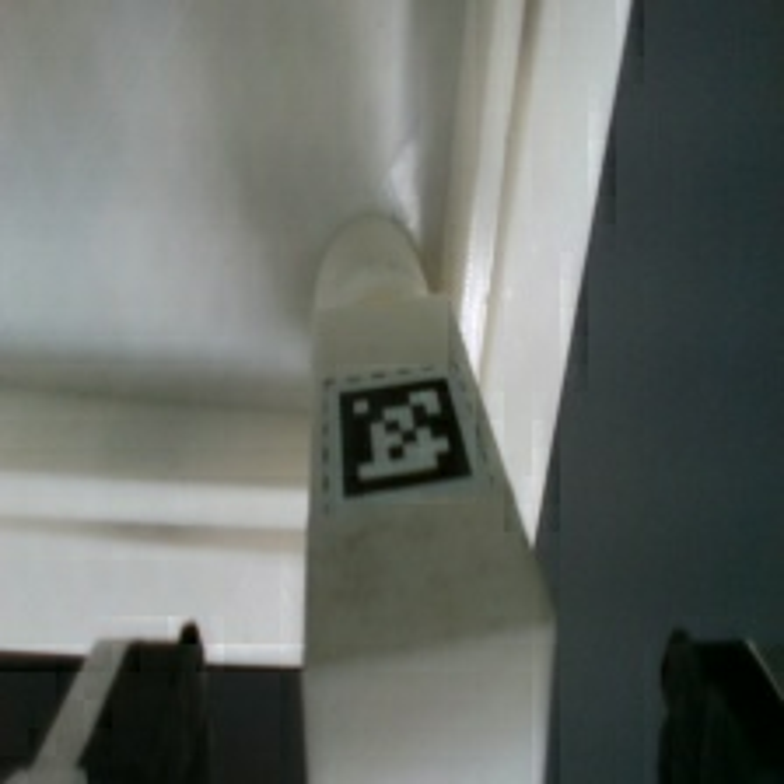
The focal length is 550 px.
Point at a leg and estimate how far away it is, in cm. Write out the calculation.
Pixel: (428, 526)
Edge pixels: (309, 500), (512, 500)
Span in pixels = 512 - 309 = 203 px
Physical span: about 3.1 cm
Depth = focal length * physical span / span in pixels = 550 * 3.1 / 203 = 8.4 cm
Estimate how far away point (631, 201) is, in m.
0.167
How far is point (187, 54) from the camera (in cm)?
14.0
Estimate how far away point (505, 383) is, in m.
0.142
